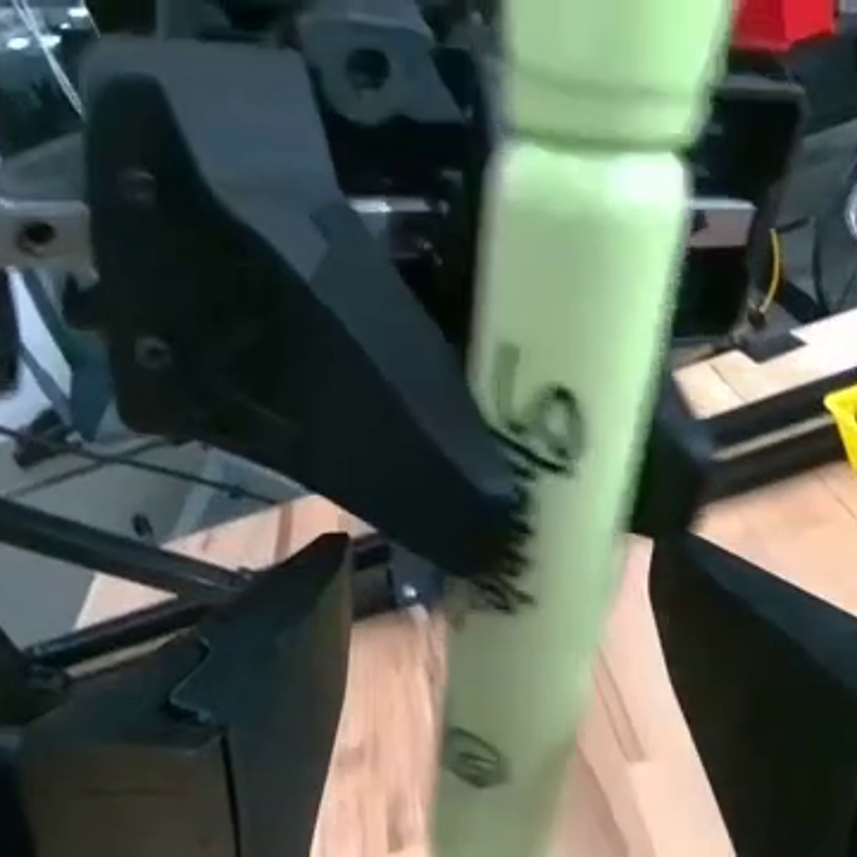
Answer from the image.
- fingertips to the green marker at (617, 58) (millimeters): 69
